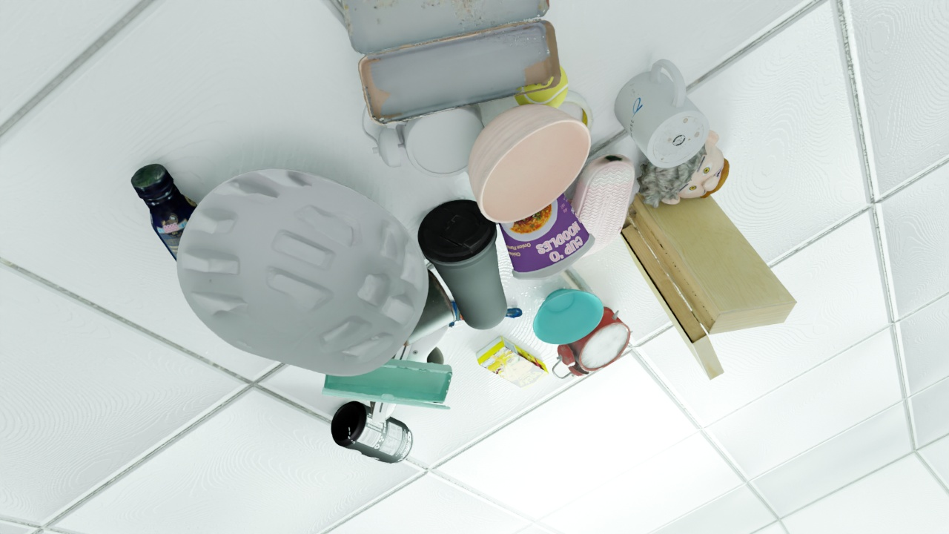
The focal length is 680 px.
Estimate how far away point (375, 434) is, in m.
1.167
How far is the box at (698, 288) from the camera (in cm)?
99.6
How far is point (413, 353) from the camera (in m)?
1.038
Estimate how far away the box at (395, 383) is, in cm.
99.1
